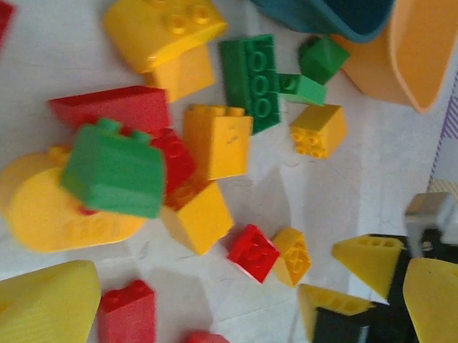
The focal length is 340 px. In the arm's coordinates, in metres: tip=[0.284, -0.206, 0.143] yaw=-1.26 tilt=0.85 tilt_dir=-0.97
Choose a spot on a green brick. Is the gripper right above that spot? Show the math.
Green brick: at (113, 171)
Going straight down, the gripper lands at: (136, 214)
Error right in the image ≈ -0.006 m
Error up in the image ≈ 0.019 m
Image right, in the arm's axes = (cos(yaw), sin(yaw)) = (cos(-1.26), sin(-1.26)) = (0.306, -0.952)
Image up, in the arm's axes = (-sin(yaw), cos(yaw)) = (0.952, 0.306)
Move = error right × image right + error up × image up = -0.006 × (0.306, -0.952) + 0.019 × (0.952, 0.306) = (0.016, 0.012) m
New position = tip + move = (0.284, -0.206) + (0.016, 0.012) = (0.300, -0.194) m
Distance to move = √(0.016² + 0.012²) = 0.02000 m
Lined up (within 0.02 m)? 0.02000 ≥ 0.02, so no
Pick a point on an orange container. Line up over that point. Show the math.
Orange container: at (391, 60)
Going straight down, the gripper lands at: (136, 214)
Error right in the image ≈ 0.220 m
Error up in the image ≈ 0.063 m
Image right, in the arm's axes = (cos(yaw), sin(yaw)) = (cos(-1.26), sin(-1.26)) = (0.306, -0.952)
Image up, in the arm's axes = (-sin(yaw), cos(yaw)) = (0.952, 0.306)
Move = error right × image right + error up × image up = 0.220 × (0.306, -0.952) + 0.063 × (0.952, 0.306) = (0.127, -0.190) m
New position = tip + move = (0.284, -0.206) + (0.127, -0.190) = (0.411, -0.396) m
Distance to move = √(0.127² + (-0.190)²) = 0.229 m
Lined up to begin with (within 0.02 m)? 0.229 ≥ 0.02, so no
